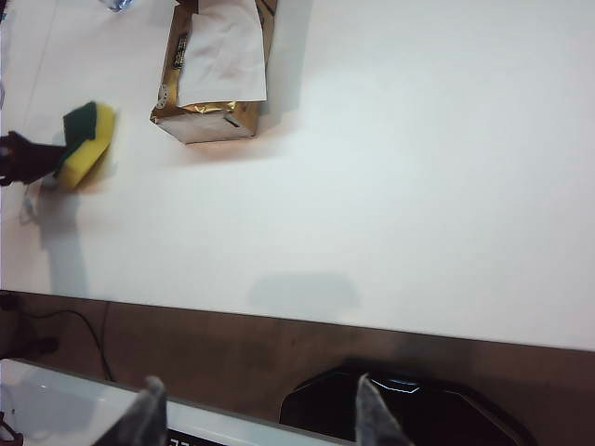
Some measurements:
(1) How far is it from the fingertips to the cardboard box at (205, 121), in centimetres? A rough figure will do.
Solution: About 35 cm
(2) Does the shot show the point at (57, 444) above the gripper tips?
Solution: No
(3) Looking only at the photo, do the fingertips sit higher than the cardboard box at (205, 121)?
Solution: No
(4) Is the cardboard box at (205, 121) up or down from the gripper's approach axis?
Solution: Down
